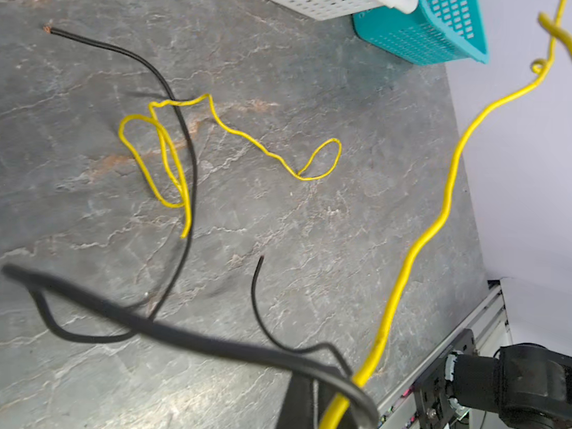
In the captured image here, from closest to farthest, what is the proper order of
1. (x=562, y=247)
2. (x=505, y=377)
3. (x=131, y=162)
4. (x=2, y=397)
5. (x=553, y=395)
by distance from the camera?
(x=2, y=397), (x=131, y=162), (x=553, y=395), (x=505, y=377), (x=562, y=247)

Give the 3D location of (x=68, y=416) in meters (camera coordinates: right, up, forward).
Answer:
(-0.113, -0.098, 0.198)

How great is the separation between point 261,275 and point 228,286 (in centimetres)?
3.3

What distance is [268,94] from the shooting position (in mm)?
326

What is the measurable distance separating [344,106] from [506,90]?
464 millimetres

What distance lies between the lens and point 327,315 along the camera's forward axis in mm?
343

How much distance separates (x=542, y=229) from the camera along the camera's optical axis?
25.88 inches

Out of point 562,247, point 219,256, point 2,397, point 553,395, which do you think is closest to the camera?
point 2,397

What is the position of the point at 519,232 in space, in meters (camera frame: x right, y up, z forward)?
(0.476, -0.032, 0.685)

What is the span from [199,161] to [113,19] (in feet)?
0.340

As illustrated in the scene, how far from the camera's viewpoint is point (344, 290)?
36.6cm

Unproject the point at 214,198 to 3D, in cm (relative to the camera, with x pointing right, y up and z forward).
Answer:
(-5.4, 1.3, 27.4)

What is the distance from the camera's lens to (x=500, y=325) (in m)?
0.683

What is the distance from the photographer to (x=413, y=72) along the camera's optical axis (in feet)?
1.848

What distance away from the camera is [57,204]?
20.5 cm

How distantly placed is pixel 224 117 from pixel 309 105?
112 mm

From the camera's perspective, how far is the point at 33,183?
0.198 meters

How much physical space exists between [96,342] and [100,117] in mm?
125

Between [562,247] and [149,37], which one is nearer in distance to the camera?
[149,37]

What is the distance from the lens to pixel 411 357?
0.436 meters

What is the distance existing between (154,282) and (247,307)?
0.077 meters

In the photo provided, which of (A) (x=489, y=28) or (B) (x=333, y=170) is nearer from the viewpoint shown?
(B) (x=333, y=170)
